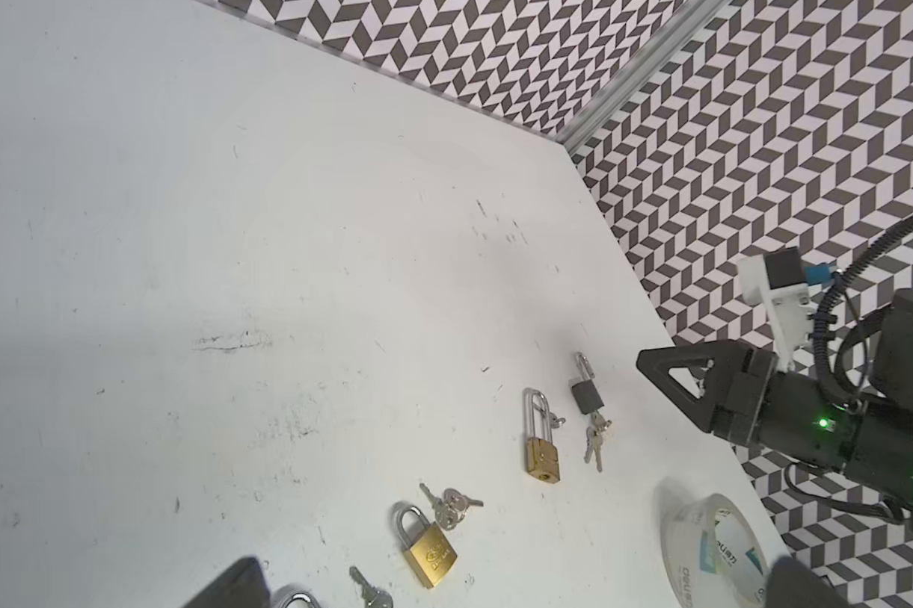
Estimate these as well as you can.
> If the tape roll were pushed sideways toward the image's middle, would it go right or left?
left
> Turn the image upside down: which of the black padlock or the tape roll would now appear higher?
the tape roll
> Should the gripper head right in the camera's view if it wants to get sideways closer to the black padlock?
yes
